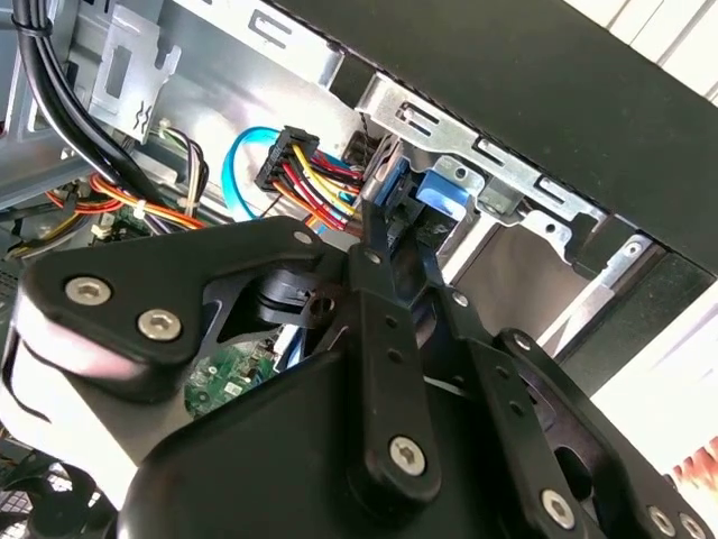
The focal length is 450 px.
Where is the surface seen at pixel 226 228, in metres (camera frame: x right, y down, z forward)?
(-0.029, -0.009, 0.098)

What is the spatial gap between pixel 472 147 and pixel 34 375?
117mm

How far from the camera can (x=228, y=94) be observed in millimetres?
292

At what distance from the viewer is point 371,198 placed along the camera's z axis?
0.164m

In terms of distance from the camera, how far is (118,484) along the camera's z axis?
2.46 inches

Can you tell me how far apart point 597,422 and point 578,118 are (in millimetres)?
78

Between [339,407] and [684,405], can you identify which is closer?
[339,407]

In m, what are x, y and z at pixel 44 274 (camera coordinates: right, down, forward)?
(-0.048, 0.001, 0.067)

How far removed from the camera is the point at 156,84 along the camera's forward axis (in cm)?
23.5

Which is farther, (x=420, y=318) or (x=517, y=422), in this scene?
(x=420, y=318)

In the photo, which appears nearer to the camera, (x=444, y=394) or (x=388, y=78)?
(x=444, y=394)

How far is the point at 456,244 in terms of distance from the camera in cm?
16.1

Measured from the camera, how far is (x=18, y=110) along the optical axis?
19.5cm

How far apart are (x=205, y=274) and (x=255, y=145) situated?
0.242 metres

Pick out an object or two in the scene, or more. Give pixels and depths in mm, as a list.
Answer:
- blue bracket (436, 202): 145 mm

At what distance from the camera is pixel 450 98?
120 mm

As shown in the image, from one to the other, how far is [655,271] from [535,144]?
57mm

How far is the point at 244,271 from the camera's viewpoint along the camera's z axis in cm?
9.1
